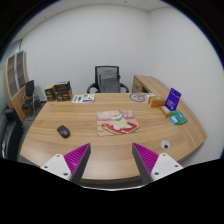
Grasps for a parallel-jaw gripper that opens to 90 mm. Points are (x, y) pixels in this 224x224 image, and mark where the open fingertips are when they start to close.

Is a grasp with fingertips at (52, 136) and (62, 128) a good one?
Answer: No

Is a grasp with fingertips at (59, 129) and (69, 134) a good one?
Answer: No

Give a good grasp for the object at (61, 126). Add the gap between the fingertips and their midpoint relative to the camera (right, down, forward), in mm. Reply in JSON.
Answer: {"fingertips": [[58, 135], [68, 127]], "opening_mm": 83, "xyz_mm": [-290, 121, 456]}

